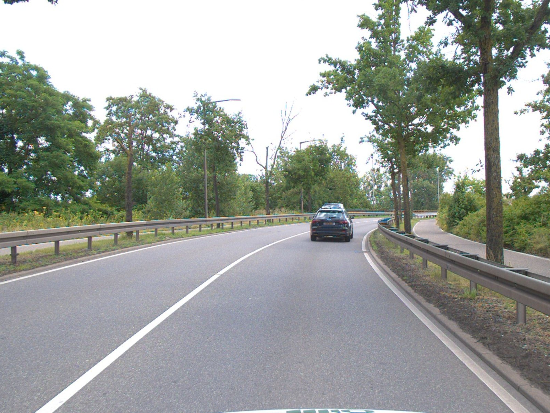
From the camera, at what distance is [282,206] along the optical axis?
2863 inches

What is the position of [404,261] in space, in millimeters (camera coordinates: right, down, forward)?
(3258, 1315, 13897)

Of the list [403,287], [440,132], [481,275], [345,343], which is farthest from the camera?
[440,132]

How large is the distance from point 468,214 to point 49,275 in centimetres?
1878

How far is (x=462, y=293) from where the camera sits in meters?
8.66

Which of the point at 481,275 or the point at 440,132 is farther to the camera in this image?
the point at 440,132

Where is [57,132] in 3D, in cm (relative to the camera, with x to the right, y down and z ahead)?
(-1376, -446, 3579)

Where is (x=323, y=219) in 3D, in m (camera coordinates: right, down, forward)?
(2.07, 0.51, 23.53)

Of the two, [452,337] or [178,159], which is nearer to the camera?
[452,337]

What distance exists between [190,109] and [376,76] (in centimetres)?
1514

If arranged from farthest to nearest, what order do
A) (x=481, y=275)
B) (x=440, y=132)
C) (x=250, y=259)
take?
1. (x=440, y=132)
2. (x=250, y=259)
3. (x=481, y=275)

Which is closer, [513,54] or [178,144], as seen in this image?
[513,54]

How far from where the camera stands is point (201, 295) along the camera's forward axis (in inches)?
367

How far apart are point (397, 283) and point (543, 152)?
11.9 metres

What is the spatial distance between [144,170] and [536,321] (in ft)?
183

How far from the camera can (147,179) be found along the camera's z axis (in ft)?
163

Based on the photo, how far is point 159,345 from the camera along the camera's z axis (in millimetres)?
5887

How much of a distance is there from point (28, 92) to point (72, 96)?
175 inches

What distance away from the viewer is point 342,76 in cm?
2264

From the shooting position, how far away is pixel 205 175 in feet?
134

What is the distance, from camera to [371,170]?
106ft

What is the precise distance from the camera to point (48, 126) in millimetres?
35077

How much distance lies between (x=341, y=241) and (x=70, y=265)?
44.0 feet
